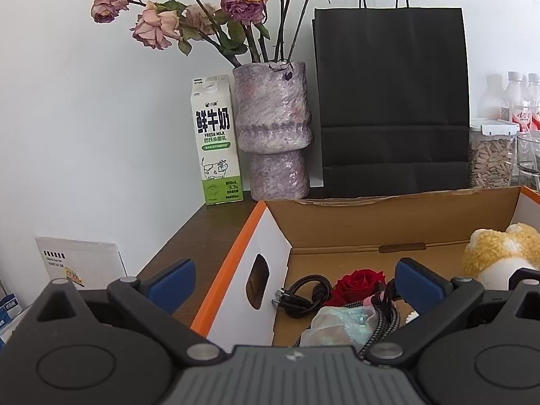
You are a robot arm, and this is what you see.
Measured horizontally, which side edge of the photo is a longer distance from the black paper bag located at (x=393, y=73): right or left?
left

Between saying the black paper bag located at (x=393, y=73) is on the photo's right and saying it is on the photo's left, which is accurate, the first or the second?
the first

